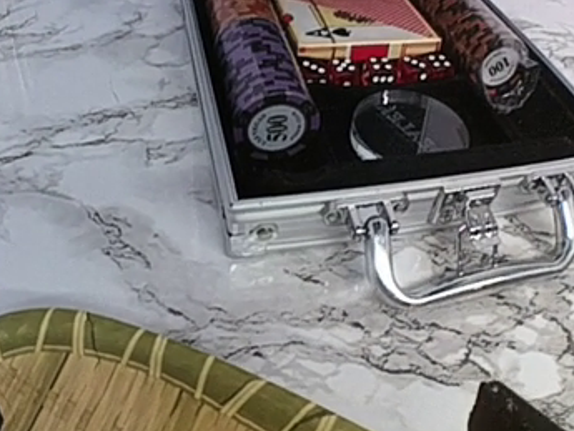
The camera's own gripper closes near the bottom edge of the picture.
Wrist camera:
Left or right: where is the straw tray at (x=187, y=413) relative to the jaws?
=> left
In the left-right direction, how far is the case at (x=401, y=198) from the fingers?
=> right 0.067 meters
How far ahead along the tool axis is the case at (x=401, y=198) from the TCP?
=> roughly 0.121 meters
How far ahead, along the approach direction, is the straw tray at (x=187, y=413) from the gripper fingers?
=> roughly 0.041 meters
